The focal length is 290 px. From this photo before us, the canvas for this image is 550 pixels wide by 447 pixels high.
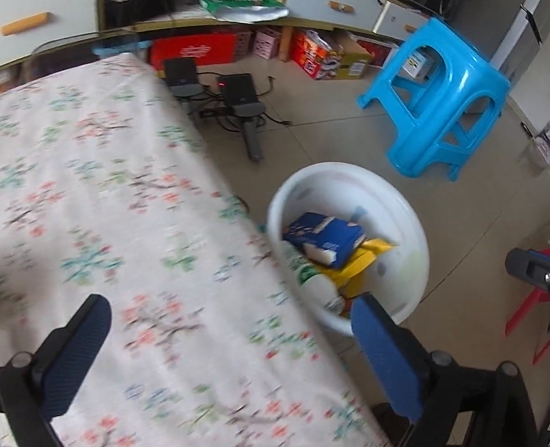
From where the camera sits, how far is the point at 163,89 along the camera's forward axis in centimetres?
29.9

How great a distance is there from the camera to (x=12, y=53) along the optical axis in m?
0.377

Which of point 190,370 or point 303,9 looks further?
point 303,9

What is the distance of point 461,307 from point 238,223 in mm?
777

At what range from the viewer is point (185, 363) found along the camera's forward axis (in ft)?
0.562

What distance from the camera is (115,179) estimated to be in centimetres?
21.8

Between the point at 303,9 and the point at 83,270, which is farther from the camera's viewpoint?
the point at 303,9

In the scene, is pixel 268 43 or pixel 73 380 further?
pixel 268 43

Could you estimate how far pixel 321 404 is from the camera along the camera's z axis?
0.596 ft

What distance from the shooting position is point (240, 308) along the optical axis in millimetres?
201

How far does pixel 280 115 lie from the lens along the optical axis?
2.689 feet

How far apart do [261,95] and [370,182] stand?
636 mm

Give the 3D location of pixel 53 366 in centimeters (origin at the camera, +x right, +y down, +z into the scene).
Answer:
(-5.8, 4.1, 5.5)

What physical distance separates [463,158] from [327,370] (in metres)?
1.004

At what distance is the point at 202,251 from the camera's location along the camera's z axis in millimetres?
213

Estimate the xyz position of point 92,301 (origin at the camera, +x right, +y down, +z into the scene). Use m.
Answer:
(-0.065, 0.029, 0.088)

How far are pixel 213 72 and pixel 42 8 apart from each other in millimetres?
580

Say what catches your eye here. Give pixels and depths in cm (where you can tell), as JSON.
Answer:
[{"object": "white trash bucket", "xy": [412, 221], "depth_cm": 31.6}, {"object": "white AD milk bottle", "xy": [311, 281]}, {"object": "blue carton", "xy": [323, 236], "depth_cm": 32.9}, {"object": "floral tablecloth", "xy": [75, 203], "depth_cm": 19.7}]
